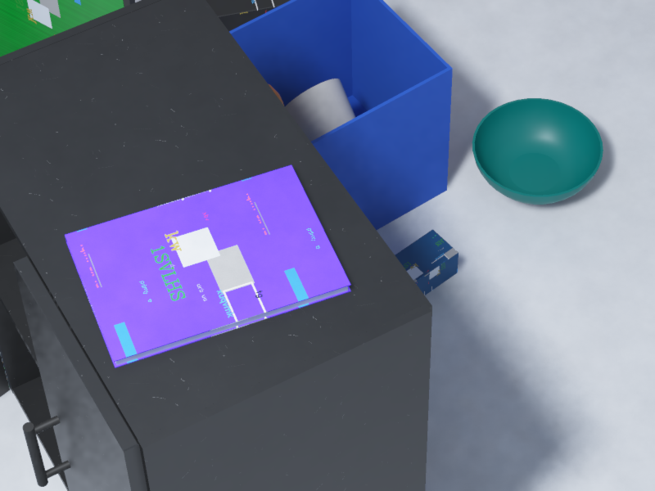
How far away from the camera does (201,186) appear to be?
1733mm

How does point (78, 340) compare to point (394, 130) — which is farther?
point (394, 130)

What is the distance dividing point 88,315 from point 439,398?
65.3 centimetres

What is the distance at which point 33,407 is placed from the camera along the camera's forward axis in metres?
2.19

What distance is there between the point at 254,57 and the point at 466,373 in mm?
456

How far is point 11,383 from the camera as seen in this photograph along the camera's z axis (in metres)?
2.20

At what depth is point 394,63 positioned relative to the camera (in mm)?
2330

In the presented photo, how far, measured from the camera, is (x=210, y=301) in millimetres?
1642

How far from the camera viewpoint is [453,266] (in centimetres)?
228.9

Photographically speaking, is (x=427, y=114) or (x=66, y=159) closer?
(x=66, y=159)

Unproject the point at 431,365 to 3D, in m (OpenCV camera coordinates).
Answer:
(0.119, 0.138, 2.227)

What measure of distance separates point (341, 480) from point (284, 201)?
0.885 feet

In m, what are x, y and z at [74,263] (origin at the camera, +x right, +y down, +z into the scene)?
(-0.220, 0.015, 1.682)

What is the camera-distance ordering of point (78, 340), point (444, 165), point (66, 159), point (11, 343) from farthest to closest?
point (444, 165) → point (11, 343) → point (66, 159) → point (78, 340)

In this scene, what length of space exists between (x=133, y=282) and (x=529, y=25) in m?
1.05

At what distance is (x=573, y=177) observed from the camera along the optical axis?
238.3cm

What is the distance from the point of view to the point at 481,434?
7.115ft
